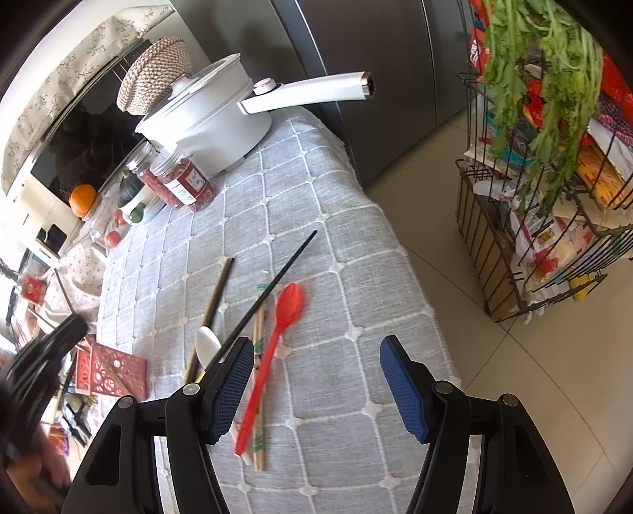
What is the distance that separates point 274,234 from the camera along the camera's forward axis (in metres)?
0.292

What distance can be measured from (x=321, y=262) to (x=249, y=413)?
17.0cm

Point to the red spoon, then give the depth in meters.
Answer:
(277,332), 0.230 meters

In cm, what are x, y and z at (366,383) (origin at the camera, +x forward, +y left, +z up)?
(18.9, -4.0, -8.8)

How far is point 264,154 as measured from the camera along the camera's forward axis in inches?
14.78

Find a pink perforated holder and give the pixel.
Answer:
[111, 372]

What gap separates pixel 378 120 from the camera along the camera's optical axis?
1.606 feet

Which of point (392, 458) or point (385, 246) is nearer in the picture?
point (392, 458)

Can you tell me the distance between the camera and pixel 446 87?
537mm

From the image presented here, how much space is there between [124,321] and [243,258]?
0.283 meters

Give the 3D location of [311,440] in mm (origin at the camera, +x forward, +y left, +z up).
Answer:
(180, 6, -142)

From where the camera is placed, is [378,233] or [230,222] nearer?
[378,233]

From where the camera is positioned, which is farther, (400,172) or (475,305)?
(400,172)

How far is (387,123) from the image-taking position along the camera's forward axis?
0.515 meters

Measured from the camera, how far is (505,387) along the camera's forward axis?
36.9cm

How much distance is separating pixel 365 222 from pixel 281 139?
25.1cm

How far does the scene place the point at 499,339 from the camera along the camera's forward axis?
411 mm

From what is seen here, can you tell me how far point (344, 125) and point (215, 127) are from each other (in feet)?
0.902

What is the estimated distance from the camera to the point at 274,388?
8.39 inches

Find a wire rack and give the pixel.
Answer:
[534, 222]
